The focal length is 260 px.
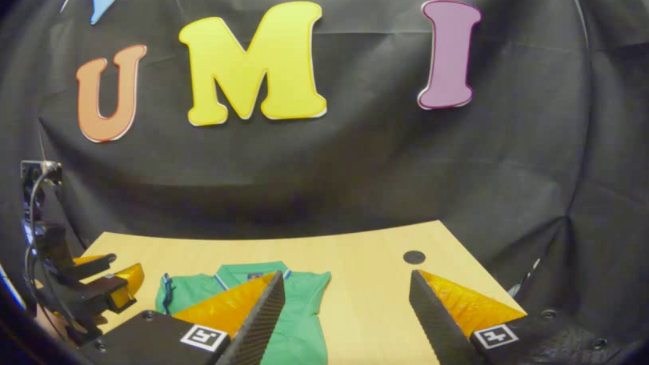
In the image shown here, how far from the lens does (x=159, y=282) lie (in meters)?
0.484

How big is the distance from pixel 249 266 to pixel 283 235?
0.186 m

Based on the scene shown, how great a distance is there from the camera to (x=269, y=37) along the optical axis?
0.486 meters

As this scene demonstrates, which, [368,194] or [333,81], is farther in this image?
[368,194]

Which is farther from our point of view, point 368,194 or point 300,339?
point 368,194

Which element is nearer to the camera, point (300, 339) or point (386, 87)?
point (300, 339)

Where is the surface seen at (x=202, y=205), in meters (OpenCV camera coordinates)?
(-0.340, 0.071, 0.679)

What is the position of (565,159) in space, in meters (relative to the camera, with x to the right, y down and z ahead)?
(0.702, -0.077, 0.529)

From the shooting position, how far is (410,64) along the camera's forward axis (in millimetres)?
502

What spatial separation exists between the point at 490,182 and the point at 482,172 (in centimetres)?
4.3

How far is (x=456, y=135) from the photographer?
1.911ft

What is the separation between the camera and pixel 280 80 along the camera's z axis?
52.9 cm

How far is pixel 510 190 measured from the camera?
59.9 centimetres

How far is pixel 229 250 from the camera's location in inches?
24.88

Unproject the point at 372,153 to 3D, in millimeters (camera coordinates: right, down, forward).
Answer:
(113, -79, 610)

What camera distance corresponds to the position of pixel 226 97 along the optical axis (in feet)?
1.798

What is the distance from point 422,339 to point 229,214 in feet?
1.921

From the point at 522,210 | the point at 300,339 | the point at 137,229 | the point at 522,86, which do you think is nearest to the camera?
the point at 300,339

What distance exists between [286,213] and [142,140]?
470 millimetres

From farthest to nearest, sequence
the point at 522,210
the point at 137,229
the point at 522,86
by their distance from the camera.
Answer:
the point at 137,229 > the point at 522,210 > the point at 522,86

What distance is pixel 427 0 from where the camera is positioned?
1.425 feet

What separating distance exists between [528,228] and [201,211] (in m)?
0.968

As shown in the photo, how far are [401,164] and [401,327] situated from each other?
1.387ft
